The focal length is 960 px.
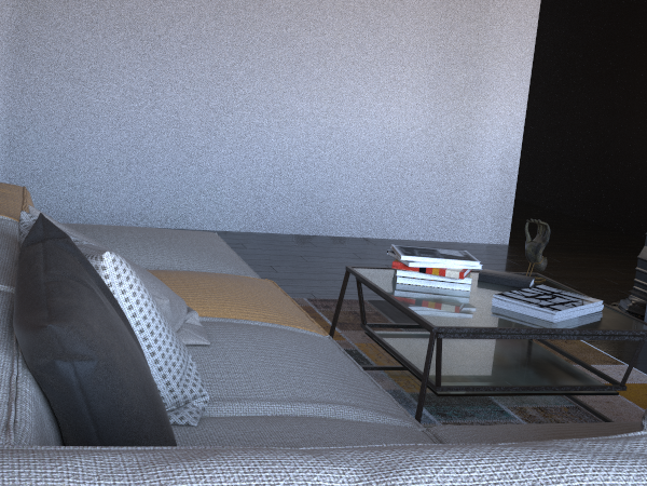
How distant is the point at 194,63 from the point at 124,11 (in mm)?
513

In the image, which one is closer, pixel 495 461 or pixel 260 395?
pixel 495 461

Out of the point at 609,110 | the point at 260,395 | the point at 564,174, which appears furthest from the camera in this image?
the point at 564,174

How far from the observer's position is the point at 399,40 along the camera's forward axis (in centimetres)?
621

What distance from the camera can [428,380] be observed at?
276cm

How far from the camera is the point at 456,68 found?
6.37 m

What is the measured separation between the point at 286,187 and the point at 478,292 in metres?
3.19

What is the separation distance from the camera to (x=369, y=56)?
6177mm

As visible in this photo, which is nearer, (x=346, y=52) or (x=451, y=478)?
(x=451, y=478)

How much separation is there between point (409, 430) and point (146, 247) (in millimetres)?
1671

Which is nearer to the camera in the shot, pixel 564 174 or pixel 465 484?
pixel 465 484

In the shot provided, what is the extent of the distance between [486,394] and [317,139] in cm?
362

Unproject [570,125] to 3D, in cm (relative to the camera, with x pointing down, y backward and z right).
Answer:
(-108, -879, 229)

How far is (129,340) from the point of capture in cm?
150

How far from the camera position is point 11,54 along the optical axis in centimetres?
555

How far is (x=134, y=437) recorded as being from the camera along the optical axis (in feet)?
4.57

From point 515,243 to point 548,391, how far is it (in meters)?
4.06

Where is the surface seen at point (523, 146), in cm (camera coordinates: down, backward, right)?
(-98, -962, 202)

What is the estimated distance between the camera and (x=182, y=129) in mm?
5922

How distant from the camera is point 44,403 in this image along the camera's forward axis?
1332 millimetres

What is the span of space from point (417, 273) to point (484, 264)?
2.85m

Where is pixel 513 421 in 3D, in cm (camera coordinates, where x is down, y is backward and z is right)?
(58, -312, 62)

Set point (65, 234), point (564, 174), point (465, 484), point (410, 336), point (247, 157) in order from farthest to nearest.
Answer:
point (564, 174), point (247, 157), point (410, 336), point (65, 234), point (465, 484)
